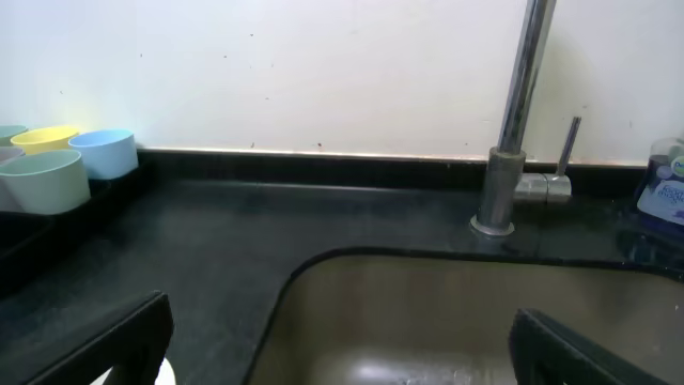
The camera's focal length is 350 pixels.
Q: What is the depth value of the blue-labelled bottle at pixel 666,193? I need it in meters. No need to be exact. Digits only.
A: 0.39
Q: Please report the distance between the lens and the chrome faucet at pixel 502,160. I need it in meters. No need to be exact. Digits only.
A: 0.36
Q: Quick one: depth of the surface at 372,301? I need it in meters. No need to be exact. Digits only.
A: 0.39
Q: Could you estimate how far the surface at 150,153 is from the camera? I need it in meters. No need to be exact. Digits only.
A: 0.51
Q: Given the surface at 123,162 and the surface at 84,359, return the one farther from the camera.
A: surface at 123,162
